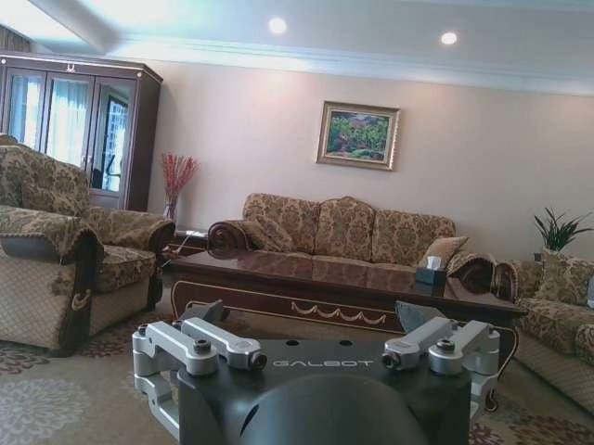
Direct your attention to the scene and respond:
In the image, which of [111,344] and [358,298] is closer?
[358,298]

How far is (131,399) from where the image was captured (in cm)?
143.3

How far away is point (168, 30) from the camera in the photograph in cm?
374.1

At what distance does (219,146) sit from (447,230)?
8.115 feet

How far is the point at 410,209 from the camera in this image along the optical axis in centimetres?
374.1

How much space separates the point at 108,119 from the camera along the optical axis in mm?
3676

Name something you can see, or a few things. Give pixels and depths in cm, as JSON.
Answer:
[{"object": "table", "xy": [325, 287], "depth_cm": 172.8}]

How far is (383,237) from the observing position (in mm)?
3436

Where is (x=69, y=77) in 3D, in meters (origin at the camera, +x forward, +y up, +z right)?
(3.622, 1.489, -2.248)

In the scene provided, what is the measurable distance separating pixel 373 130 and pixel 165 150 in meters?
2.248

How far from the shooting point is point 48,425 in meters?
1.223

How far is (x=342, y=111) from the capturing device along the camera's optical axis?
3774 mm

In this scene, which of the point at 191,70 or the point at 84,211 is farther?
the point at 191,70

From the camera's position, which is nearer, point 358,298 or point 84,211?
point 358,298

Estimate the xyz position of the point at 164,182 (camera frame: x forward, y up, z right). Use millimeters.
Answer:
(4007, 475, -1411)

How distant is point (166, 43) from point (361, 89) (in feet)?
7.184

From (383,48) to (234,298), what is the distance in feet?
9.927

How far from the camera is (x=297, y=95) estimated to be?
383.6cm
